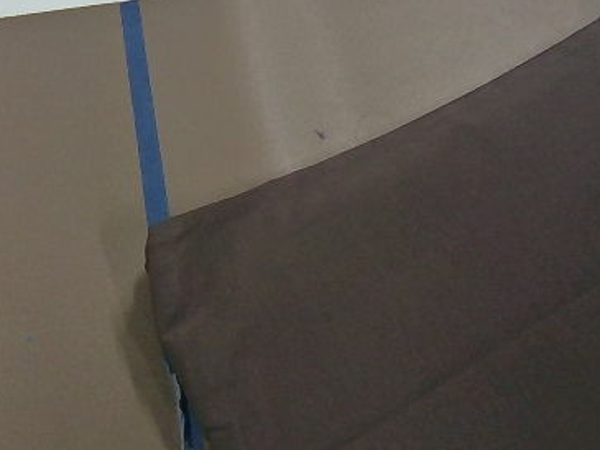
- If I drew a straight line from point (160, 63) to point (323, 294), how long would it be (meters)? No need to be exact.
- About 0.14 meters.
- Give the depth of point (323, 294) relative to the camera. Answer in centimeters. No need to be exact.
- About 32 centimeters.
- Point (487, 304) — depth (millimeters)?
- About 316 millimeters.
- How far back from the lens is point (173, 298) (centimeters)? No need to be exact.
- About 31 centimeters.
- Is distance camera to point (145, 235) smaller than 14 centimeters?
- No.
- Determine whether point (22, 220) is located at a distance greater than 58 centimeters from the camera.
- No.
